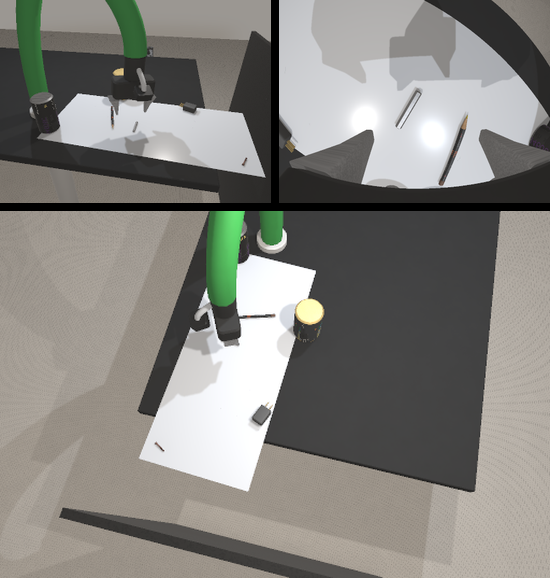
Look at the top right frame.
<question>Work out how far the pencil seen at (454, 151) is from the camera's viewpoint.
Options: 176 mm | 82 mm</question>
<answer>176 mm</answer>
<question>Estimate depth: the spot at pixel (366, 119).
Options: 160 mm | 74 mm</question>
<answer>160 mm</answer>
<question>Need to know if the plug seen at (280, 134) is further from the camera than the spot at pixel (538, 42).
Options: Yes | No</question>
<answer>No</answer>
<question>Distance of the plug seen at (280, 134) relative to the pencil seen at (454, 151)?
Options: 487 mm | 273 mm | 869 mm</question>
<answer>273 mm</answer>
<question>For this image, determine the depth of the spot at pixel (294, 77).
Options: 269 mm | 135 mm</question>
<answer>135 mm</answer>
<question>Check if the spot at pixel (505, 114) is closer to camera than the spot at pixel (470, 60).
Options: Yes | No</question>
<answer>No</answer>
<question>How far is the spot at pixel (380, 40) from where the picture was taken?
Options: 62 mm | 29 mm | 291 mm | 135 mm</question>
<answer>135 mm</answer>
